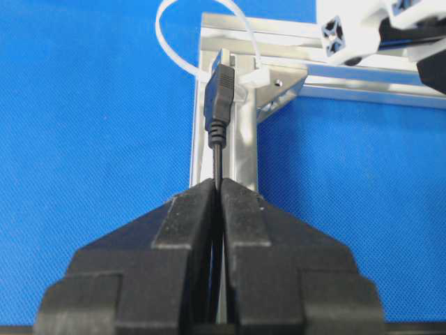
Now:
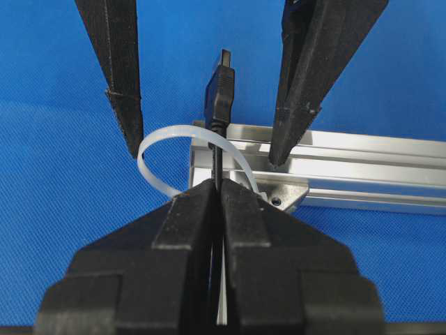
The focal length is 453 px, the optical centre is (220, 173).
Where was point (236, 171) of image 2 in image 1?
[240, 54]
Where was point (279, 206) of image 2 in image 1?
[279, 89]
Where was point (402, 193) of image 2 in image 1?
[397, 83]
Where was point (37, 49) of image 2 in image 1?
out of view
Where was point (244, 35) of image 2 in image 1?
out of view
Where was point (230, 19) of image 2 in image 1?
out of view
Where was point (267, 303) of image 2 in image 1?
on the gripper
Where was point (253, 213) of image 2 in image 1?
on the gripper
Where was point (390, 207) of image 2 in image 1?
[386, 99]
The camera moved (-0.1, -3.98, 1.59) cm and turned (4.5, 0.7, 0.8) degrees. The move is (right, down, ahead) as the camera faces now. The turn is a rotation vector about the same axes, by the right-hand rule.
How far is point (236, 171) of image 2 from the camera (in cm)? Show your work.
In image 1: (240, 54)
Lens distortion: small
With the camera's turn undone = (240, 54) rotated by (-4.5, -0.7, -0.8) degrees = (233, 91)
Parallax in y = 91 - 171 = -80 px
Pixels from centre = 91 - 173 = -82 px
Depth = (focal length * move down - pixels from centre * move ahead) / parallax = (453 * (-3.98) - (-82) * 1.59) / (-80) = (-1802.94 - (-130.38)) / (-80) = -1672.56 / (-80) = 20.9 cm
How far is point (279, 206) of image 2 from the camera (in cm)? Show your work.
In image 1: (279, 89)
Lens distortion: small
With the camera's turn undone = (279, 89) rotated by (-4.5, -0.7, -0.8) degrees = (272, 125)
Parallax in y = 125 - 206 = -81 px
Pixels from centre = 125 - 173 = -48 px
Depth = (focal length * move down - pixels from centre * move ahead) / parallax = (453 * (-3.98) - (-48) * 1.59) / (-81) = (-1802.94 - (-76.32)) / (-81) = -1726.62 / (-81) = 21.3 cm
